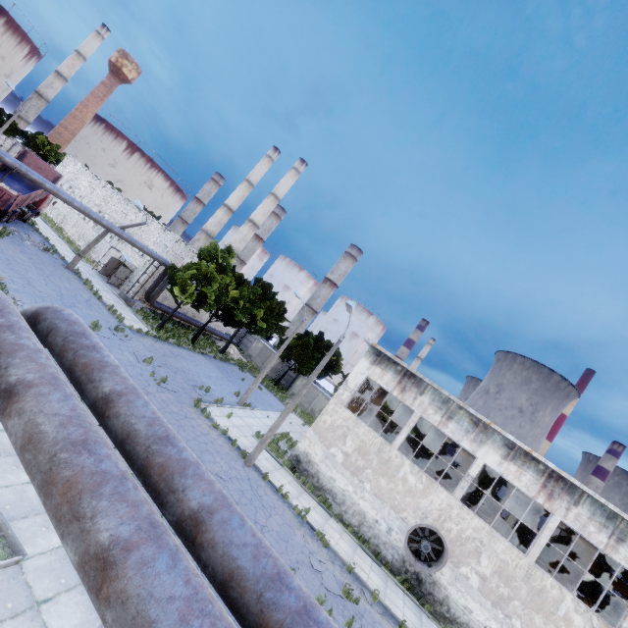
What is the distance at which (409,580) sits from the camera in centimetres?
1712

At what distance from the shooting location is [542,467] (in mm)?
17062

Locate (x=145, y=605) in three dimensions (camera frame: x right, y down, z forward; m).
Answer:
(-1.09, 1.90, 2.04)

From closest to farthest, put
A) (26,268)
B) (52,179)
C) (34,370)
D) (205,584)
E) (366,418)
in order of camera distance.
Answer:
(205,584) < (34,370) < (26,268) < (52,179) < (366,418)

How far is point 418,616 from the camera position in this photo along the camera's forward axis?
15.3 metres

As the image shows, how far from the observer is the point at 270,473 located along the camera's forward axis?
18.2 m

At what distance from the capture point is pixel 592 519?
15.9 meters

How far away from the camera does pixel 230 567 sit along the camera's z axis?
289 centimetres

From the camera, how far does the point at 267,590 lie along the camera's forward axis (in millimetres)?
2799

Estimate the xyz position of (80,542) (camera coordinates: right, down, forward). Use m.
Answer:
(-1.68, 1.65, 2.27)

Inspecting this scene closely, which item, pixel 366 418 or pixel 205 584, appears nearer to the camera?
pixel 205 584

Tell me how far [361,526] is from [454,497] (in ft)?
18.5

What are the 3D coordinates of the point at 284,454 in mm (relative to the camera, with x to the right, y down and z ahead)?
(-2019, 9501, 21188)

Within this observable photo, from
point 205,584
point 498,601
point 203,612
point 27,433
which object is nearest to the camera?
point 203,612

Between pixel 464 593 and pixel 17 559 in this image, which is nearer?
pixel 17 559

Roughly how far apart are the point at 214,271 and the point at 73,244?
1892cm

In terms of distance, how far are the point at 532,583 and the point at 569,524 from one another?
3.48 metres

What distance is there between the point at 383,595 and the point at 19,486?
51.3ft

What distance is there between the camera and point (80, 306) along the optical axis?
2112 cm

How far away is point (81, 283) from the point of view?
25734 mm

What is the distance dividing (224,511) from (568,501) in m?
20.8

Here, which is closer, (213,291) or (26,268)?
(26,268)

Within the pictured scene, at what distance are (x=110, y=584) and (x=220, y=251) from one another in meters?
28.7
